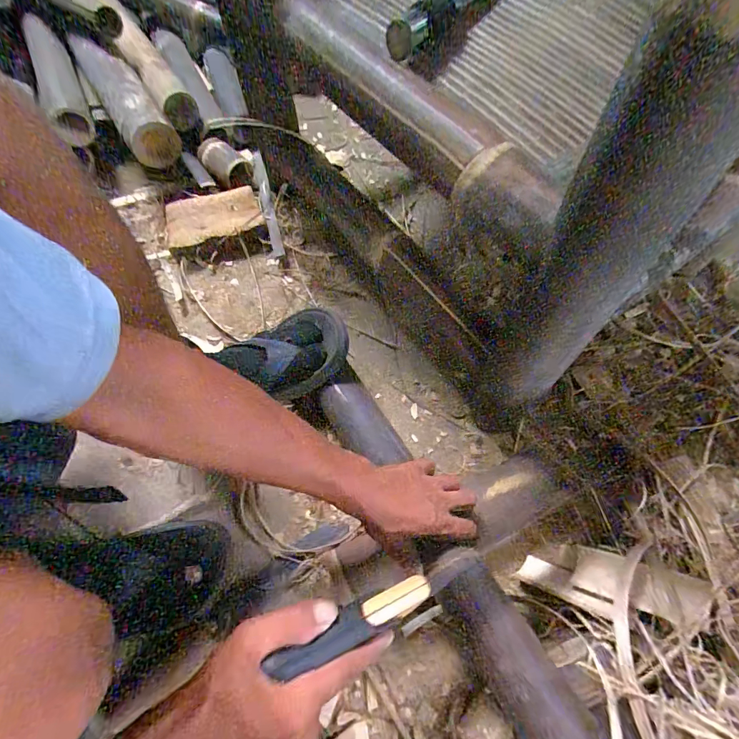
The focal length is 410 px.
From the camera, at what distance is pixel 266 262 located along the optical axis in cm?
73.1

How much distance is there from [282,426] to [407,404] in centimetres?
29.2

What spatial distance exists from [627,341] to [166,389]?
65.0cm

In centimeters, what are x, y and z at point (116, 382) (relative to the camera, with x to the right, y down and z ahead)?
(-16.9, 0.8, 27.5)

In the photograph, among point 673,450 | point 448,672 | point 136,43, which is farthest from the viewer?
point 136,43

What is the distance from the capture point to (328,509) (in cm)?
55.7

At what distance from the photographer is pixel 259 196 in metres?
0.760

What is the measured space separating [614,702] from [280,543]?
0.384 m

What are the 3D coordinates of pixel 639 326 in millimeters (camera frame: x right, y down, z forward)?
(426, -68, 650)

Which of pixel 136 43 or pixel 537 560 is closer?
pixel 537 560

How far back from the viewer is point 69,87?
778mm

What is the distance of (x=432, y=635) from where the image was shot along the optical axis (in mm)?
490

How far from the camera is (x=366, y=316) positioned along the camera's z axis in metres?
0.676

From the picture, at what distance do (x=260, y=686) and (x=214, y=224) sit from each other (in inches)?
27.08

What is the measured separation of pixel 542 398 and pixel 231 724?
1.694 ft

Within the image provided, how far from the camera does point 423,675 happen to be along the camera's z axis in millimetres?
476

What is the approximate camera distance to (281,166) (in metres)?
0.884

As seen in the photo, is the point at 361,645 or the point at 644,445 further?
the point at 644,445

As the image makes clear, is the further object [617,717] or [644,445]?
[644,445]

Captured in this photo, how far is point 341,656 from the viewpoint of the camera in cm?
29.6

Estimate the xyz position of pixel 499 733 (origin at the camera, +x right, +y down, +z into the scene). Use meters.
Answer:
(0.140, 0.391, 0.443)

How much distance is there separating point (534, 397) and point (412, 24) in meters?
0.473

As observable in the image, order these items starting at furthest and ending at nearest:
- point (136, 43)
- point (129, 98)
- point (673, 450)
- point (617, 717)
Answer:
point (136, 43)
point (129, 98)
point (673, 450)
point (617, 717)
